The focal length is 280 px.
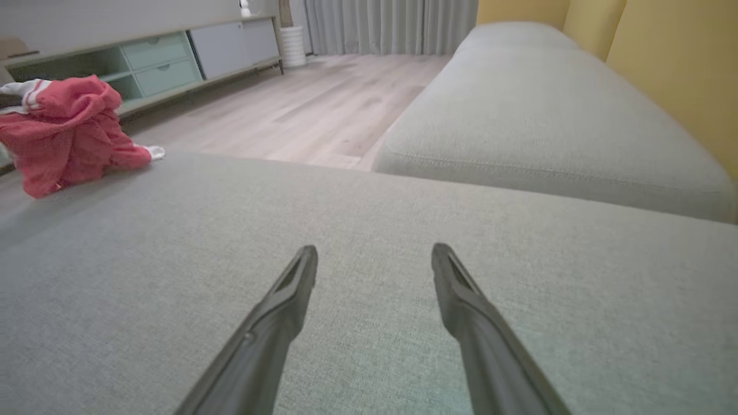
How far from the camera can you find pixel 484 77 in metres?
0.709

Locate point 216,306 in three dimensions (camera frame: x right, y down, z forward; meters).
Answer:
(-0.109, 0.053, 0.200)

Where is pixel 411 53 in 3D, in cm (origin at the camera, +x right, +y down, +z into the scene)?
(48.0, -204.2, 321.9)

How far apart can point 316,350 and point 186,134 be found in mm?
1905

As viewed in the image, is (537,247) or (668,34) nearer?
(537,247)

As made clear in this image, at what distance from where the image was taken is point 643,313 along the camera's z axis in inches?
6.82

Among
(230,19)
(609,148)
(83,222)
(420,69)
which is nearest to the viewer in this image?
(83,222)

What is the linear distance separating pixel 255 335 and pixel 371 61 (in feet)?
11.263

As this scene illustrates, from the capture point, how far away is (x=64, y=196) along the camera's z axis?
368 mm

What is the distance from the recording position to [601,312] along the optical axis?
0.575 ft

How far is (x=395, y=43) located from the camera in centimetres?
319.9

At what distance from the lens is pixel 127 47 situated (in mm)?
1538

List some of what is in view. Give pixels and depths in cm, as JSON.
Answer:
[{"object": "garment", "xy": [63, 132], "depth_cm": 33.8}]

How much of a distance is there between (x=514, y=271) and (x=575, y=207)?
135mm

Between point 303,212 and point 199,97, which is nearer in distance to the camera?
point 303,212

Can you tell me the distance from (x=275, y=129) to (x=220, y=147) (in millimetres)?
311

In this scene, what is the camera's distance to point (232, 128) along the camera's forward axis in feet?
5.459

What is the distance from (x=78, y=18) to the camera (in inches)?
59.32
